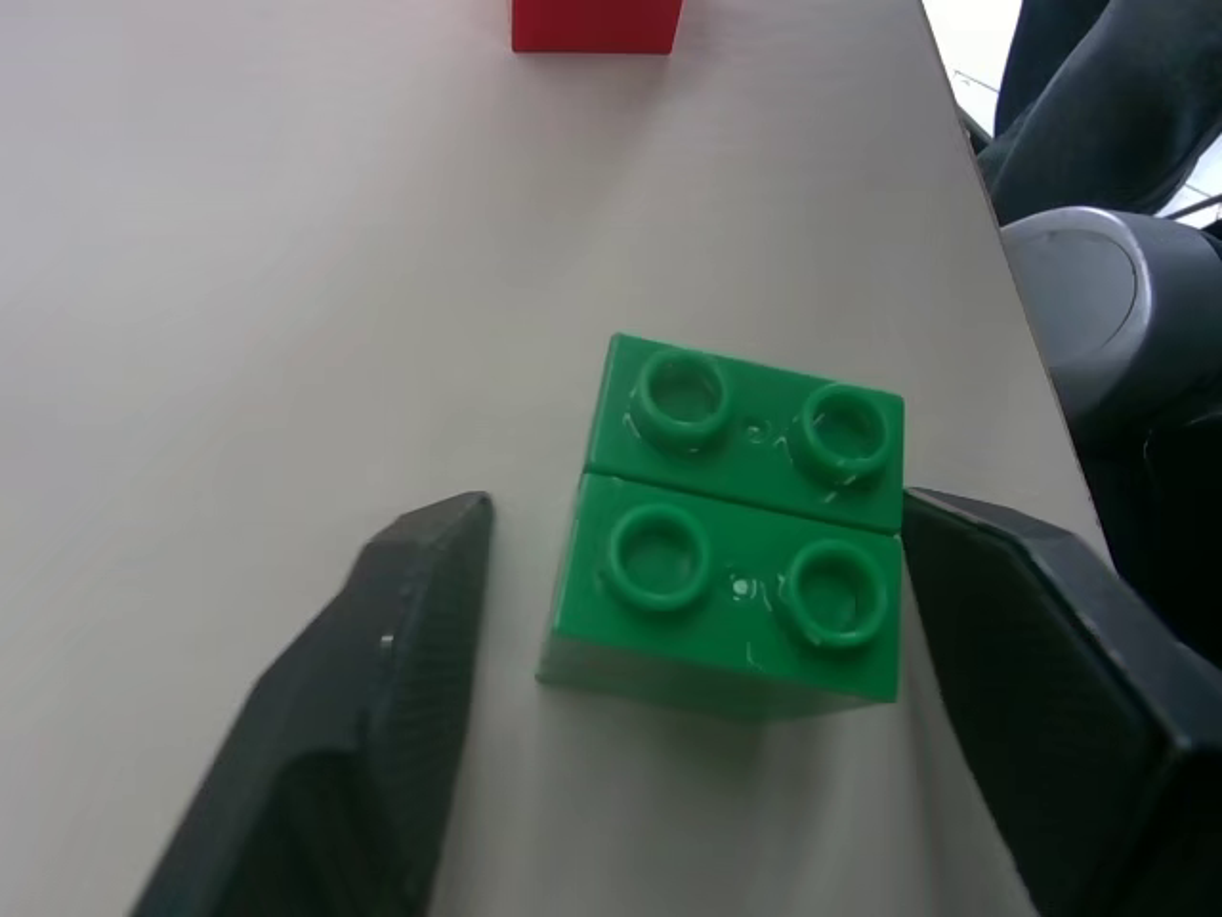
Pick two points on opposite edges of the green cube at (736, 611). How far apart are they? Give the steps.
Actual size ≈ 3.4 cm
Edge pixels: (562, 575), (899, 645)
Size in the image = √((899 - 562)² + (645 - 575)²) = 344 px
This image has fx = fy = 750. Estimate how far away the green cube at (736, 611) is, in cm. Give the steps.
Depth = focal length × actual size / size in the image = 750 × 3.4 / 344 = 7.4 cm
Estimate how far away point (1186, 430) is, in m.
0.259
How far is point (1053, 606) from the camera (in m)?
0.070
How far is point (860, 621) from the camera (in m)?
0.074
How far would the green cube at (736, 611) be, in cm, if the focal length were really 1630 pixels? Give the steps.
Depth = focal length × actual size / size in the image = 1630 × 3.4 / 344 = 16.1 cm
